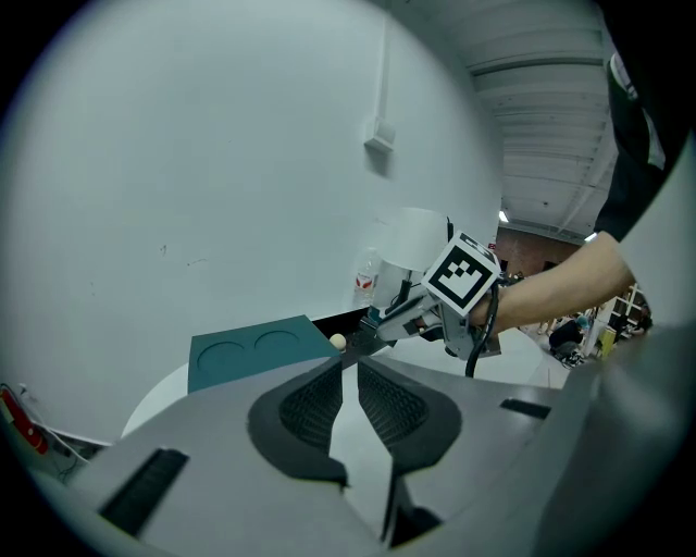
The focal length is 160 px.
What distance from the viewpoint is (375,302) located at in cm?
62.0

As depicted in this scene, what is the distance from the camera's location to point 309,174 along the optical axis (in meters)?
0.359

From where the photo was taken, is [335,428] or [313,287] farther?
[313,287]

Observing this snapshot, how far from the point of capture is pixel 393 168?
0.482 metres

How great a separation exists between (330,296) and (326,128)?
1.552 feet

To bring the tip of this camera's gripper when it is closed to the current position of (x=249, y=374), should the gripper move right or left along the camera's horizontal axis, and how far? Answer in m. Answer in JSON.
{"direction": "left", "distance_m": 0.146}

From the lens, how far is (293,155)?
0.322 m

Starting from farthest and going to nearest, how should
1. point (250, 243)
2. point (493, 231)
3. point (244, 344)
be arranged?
point (493, 231)
point (250, 243)
point (244, 344)

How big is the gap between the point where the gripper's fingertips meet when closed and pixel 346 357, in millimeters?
219

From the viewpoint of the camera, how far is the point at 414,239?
1.373ft

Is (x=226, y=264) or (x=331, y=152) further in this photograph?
(x=331, y=152)

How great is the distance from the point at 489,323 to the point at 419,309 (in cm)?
8.9

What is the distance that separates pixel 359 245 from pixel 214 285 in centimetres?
40.7

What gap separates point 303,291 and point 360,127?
0.505 metres

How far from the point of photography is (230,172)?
0.875 ft

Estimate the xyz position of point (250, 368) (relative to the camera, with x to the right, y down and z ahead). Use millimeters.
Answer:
(-143, 133, 205)

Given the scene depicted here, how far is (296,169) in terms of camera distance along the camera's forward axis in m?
0.339

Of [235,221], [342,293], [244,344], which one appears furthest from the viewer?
[342,293]

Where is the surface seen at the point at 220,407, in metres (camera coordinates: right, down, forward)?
(-0.051, 0.052, 0.046)

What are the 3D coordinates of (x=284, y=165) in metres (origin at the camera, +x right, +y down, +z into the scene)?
(-0.145, -0.261, 0.322)

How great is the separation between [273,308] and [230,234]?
21.3cm

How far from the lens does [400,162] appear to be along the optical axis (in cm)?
49.0

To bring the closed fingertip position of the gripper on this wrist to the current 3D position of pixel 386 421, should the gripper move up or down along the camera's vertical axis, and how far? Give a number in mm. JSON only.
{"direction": "down", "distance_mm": 28}

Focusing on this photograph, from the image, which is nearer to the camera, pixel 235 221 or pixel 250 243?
pixel 235 221

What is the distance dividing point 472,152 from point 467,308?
4.099 feet

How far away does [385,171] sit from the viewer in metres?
0.470

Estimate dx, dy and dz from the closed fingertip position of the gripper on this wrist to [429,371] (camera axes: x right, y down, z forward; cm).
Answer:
(3.8, -0.1, -3.1)
